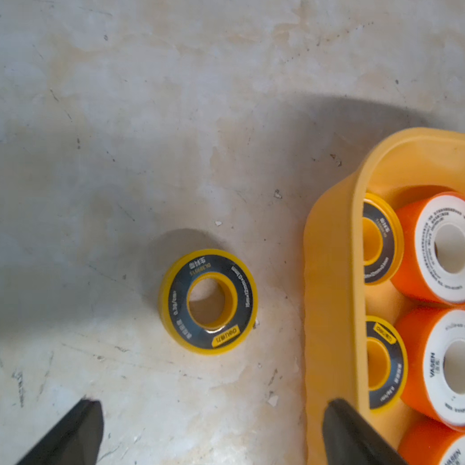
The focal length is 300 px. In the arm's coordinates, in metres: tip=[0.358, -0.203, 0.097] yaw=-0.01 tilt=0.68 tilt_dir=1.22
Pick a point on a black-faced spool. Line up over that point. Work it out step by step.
Black-faced spool: pixel (208, 301)
Going straight down, the gripper lands at: (183, 361)
Error right in the picture ≈ 0.013 m
Error up in the picture ≈ 0.032 m
Picture right, in the arm's axes = (cos(yaw), sin(yaw)) = (cos(-0.01), sin(-0.01)) = (1.000, -0.010)
Picture up, in the arm's axes = (-sin(yaw), cos(yaw)) = (0.010, 1.000)
Move = error right * picture right + error up * picture up = 0.013 * (1.000, -0.010) + 0.032 * (0.010, 1.000) = (0.013, 0.032) m
New position = tip + move = (0.358, -0.203) + (0.013, 0.032) = (0.371, -0.171) m
Distance to move = sqrt(0.013^2 + 0.032^2) = 0.035 m
Lined up before the move (within 0.02 m)? 0.035 >= 0.02, so no
